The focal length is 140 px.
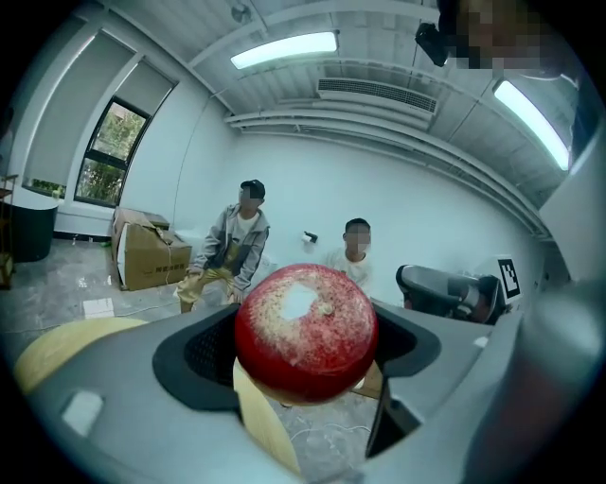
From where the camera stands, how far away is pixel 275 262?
1.747m

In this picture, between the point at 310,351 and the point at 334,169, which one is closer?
the point at 310,351

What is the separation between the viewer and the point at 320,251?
1821mm

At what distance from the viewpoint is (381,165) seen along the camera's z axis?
1.671 meters

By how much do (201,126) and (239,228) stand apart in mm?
2217

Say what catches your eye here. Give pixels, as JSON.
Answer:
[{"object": "apple", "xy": [307, 331]}]

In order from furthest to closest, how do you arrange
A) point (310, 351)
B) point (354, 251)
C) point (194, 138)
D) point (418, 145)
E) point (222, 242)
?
1. point (194, 138)
2. point (418, 145)
3. point (222, 242)
4. point (354, 251)
5. point (310, 351)

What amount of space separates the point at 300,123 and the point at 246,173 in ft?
3.895

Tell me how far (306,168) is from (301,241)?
105.6cm

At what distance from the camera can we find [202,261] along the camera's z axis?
890 mm

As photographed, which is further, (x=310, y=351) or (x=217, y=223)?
(x=217, y=223)

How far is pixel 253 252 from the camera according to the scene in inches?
43.09

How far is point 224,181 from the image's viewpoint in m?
2.320

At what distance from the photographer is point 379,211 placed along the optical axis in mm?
1667

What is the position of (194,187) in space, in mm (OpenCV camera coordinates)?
(-1926, -906, 2029)

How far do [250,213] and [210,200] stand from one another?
6.371ft

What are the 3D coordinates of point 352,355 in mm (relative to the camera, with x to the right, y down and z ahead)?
(27, 67, 66)

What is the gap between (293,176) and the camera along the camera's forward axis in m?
1.979
